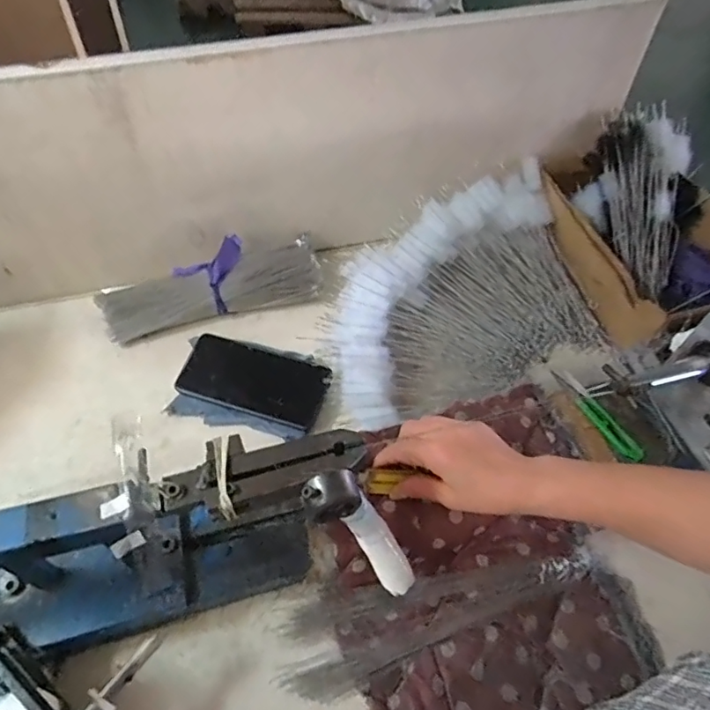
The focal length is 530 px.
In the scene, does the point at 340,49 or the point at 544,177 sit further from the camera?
the point at 544,177

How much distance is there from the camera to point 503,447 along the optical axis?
0.45m

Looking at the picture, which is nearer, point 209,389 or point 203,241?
point 209,389

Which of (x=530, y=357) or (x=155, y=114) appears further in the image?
(x=530, y=357)

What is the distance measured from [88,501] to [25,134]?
0.38 m

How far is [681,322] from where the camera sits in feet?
1.82

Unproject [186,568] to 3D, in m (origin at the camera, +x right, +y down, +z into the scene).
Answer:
(-0.139, 0.176, 0.439)

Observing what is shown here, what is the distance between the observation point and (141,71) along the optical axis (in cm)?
50.4

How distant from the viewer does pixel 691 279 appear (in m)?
0.66

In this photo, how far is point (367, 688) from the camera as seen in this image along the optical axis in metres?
0.43

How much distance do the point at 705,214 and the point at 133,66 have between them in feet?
2.19

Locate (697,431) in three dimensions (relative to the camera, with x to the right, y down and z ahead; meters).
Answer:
(0.316, 0.070, 0.493)

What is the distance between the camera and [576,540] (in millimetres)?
499

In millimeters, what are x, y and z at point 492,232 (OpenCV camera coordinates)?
(173, -153, 668)

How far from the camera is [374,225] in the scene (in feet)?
2.28

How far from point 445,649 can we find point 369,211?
493mm

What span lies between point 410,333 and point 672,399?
266mm

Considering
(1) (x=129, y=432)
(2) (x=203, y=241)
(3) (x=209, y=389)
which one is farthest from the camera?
(2) (x=203, y=241)

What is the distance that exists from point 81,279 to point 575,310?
1.982 feet

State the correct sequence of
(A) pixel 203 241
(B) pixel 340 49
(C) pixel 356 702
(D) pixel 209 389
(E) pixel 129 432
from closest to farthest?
(E) pixel 129 432 → (C) pixel 356 702 → (B) pixel 340 49 → (D) pixel 209 389 → (A) pixel 203 241

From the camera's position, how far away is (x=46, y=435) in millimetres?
565

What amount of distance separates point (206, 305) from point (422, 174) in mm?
309

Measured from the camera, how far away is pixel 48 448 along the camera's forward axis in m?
0.56
